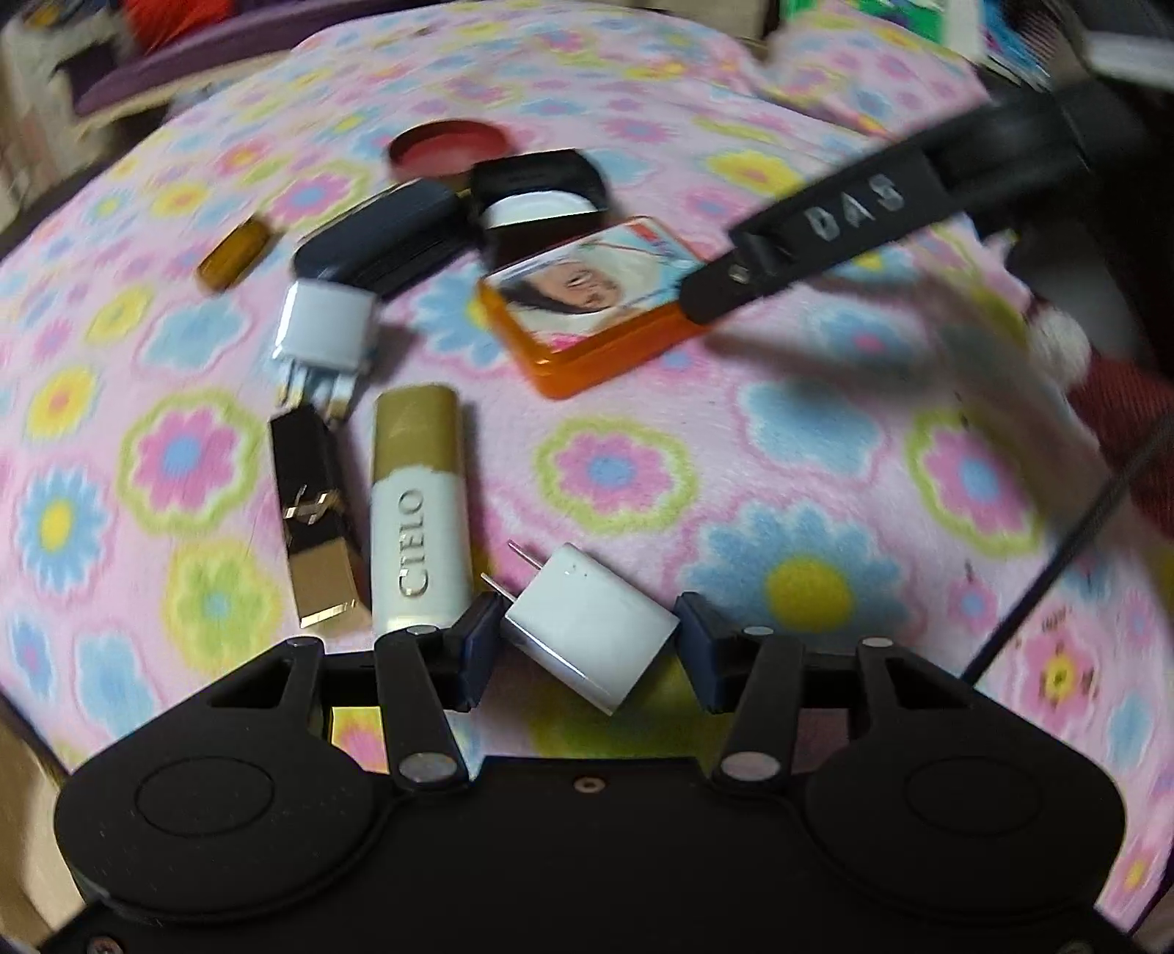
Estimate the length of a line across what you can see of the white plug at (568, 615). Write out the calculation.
Real size ≈ 3.0 cm
Edge pixels: (535, 661), (604, 567)
Size in the image = √((604 − 535)² + (661 − 567)²) = 117 px
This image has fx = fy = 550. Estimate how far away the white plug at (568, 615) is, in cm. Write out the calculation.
Distance from the camera = focal length × real size ÷ size in the image = 550 × 3.0 ÷ 117 = 14.1 cm
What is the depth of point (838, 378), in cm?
20.5
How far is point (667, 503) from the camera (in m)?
0.177
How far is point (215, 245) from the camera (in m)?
0.248
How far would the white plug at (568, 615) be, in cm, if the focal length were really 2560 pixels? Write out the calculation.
Distance from the camera = focal length × real size ÷ size in the image = 2560 × 3.0 ÷ 117 = 65.6 cm
